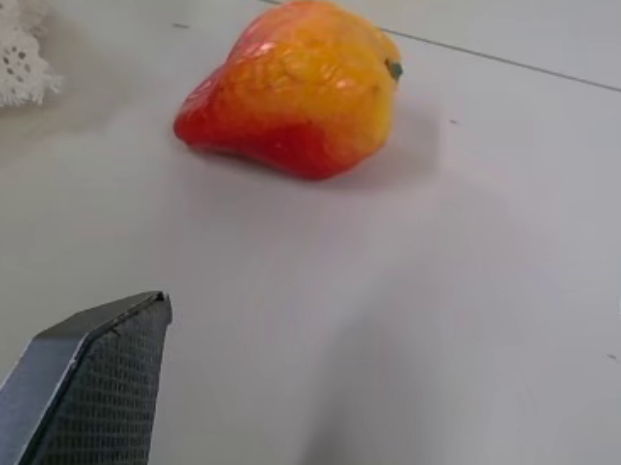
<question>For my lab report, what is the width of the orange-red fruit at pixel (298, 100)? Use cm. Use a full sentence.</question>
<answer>The span of the orange-red fruit at pixel (298, 100) from edge to edge is 4.9 cm.</answer>
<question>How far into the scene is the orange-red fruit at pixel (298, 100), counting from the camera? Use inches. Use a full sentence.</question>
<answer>The depth of the orange-red fruit at pixel (298, 100) is 7.0 in.</answer>
